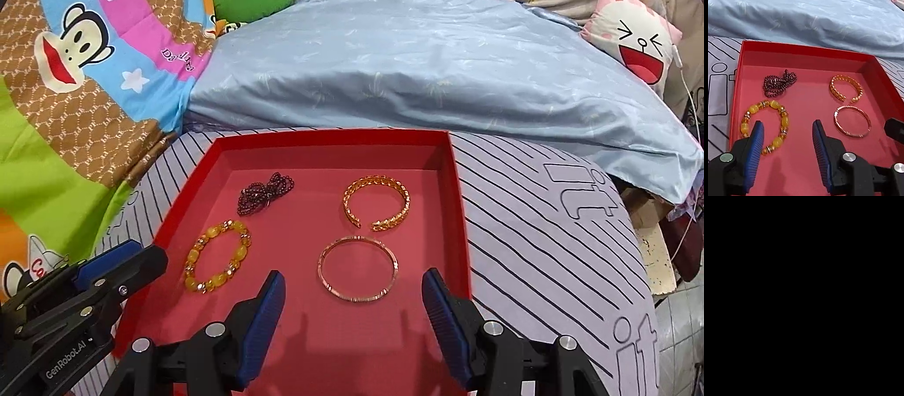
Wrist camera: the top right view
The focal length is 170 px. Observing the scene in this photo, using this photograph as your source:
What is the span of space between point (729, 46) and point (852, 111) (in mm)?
240

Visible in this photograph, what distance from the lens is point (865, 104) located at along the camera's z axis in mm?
280

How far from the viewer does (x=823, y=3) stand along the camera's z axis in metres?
0.454

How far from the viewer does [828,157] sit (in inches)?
3.33

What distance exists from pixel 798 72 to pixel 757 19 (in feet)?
0.602

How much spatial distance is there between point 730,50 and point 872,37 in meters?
0.374

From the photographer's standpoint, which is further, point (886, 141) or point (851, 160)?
point (886, 141)

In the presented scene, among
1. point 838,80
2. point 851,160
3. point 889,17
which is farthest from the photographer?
point 889,17

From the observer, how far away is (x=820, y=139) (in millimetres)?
101

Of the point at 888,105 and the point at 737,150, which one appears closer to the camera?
the point at 737,150

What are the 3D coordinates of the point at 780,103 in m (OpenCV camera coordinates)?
(-0.035, 0.008, 0.236)

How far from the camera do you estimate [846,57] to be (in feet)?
0.956

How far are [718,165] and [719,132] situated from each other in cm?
13.2

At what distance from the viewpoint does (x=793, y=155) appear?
194 mm

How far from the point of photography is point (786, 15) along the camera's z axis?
36.4cm

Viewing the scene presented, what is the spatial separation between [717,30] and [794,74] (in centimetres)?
23.8

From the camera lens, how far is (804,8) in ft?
1.283

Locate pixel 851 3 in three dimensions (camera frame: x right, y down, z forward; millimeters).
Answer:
(173, -336, 545)

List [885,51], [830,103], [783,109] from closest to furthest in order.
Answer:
[783,109] → [830,103] → [885,51]

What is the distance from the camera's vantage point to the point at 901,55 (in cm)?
49.9

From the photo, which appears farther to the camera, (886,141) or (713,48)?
(713,48)

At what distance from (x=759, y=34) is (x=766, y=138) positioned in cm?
27.9

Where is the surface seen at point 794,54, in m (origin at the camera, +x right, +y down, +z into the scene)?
(-0.017, -0.068, 0.265)
